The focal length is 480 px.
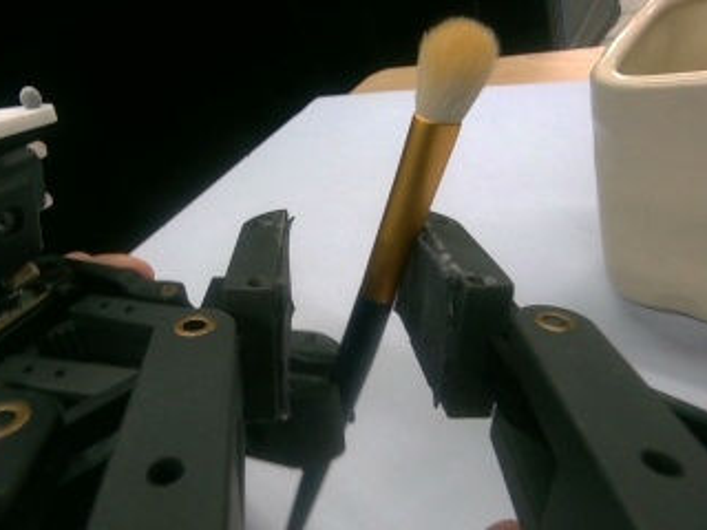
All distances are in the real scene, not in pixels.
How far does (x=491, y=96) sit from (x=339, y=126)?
0.15m

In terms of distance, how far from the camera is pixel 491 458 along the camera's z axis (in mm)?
196

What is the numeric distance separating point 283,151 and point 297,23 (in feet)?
3.09

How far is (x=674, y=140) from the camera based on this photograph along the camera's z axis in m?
0.16

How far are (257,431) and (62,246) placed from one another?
40.68 inches

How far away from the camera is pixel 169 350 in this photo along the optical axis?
0.212 feet

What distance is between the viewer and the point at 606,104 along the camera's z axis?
6.54 inches

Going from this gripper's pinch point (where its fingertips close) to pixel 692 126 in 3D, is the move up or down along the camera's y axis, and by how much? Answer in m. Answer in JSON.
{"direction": "up", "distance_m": 0.048}

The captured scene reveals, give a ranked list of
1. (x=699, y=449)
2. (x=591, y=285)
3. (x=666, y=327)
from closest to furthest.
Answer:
(x=699, y=449), (x=666, y=327), (x=591, y=285)

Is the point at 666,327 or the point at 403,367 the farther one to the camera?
the point at 403,367

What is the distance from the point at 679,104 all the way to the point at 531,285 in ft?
0.39

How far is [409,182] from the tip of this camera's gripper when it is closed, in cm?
3.3

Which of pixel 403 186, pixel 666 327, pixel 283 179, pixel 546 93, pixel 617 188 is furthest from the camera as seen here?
pixel 283 179

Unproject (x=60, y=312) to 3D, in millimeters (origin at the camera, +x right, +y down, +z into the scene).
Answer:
(-90, 15, 140)

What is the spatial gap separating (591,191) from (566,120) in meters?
0.09

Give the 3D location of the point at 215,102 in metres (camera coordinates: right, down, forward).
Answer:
(-0.336, -0.395, 1.141)

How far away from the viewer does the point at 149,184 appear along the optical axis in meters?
1.06

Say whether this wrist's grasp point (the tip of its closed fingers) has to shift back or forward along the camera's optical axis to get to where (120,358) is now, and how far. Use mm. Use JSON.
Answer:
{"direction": "forward", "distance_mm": 25}

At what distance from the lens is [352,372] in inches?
4.22

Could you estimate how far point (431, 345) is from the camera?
86 millimetres

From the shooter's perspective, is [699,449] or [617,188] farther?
[617,188]

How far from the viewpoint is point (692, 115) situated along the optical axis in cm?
15.0

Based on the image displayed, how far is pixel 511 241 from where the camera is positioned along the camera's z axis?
0.28 metres

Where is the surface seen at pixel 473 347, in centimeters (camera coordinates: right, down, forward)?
(1.9, 1.4, 8.0)

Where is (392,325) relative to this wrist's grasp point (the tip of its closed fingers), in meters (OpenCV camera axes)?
(0.022, 0.027, 0.156)

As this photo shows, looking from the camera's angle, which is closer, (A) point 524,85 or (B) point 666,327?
(B) point 666,327

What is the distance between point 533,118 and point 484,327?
1.104 feet
